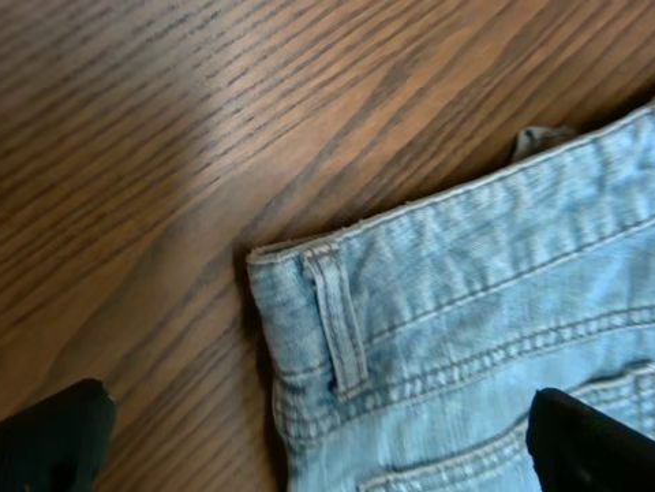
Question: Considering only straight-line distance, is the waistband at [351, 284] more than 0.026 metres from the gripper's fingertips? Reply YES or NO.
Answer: YES

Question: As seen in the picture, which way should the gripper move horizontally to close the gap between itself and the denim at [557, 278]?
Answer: right

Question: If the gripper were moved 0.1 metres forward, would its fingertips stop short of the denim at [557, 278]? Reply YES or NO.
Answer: NO

